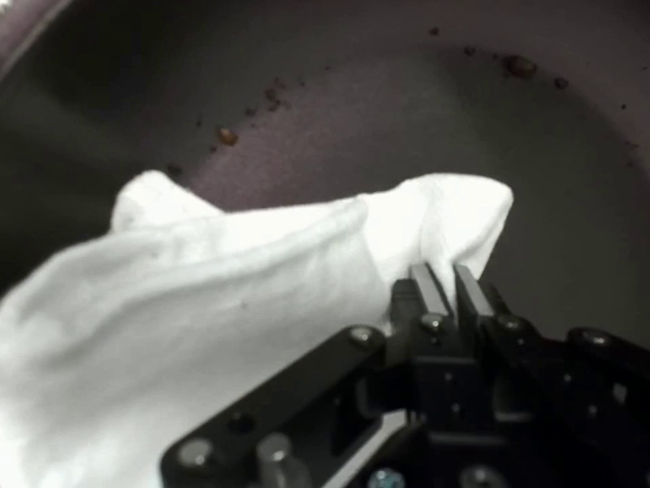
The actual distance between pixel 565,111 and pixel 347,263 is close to 3.9 in.
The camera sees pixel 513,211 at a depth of 7.3 in.
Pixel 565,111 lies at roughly 7.0 in from the camera.
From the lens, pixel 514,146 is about 7.1 in away.
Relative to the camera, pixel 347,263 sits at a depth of 6.5 in.
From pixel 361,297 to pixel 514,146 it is 3.1 in.
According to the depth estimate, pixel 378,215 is 6.6 in from the camera.
